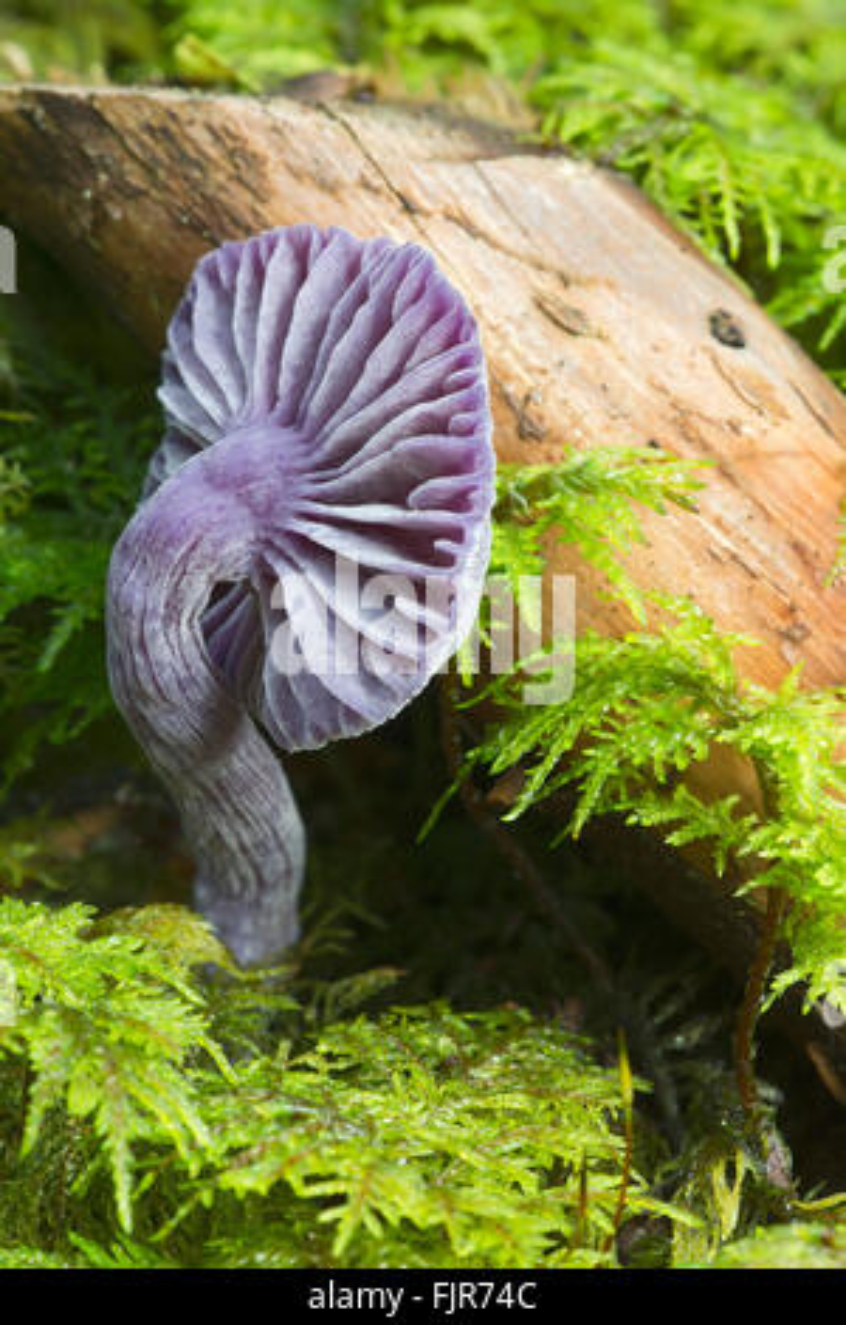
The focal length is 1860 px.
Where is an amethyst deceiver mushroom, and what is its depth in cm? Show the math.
Location: (294, 542)
Opposite edges: (221, 937), (362, 243)
Apparent span = sqrt((362 - 221)**2 + (937 - 243)**2) = 708 px
True span ~ 4.9 cm
Distance from the camera = focal length * true span / apparent span = 1860 * 4.9 / 708 = 12.9 cm
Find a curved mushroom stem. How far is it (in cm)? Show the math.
Location: (204, 706)
Opposite edges: (159, 491), (255, 965)
Apparent span = sqrt((255 - 159)**2 + (965 - 491)**2) = 484 px
True span ~ 3.5 cm
Distance from the camera = focal length * true span / apparent span = 1860 * 3.5 / 484 = 13.5 cm
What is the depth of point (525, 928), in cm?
15.6
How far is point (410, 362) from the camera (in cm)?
12.3
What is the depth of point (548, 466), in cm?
13.2
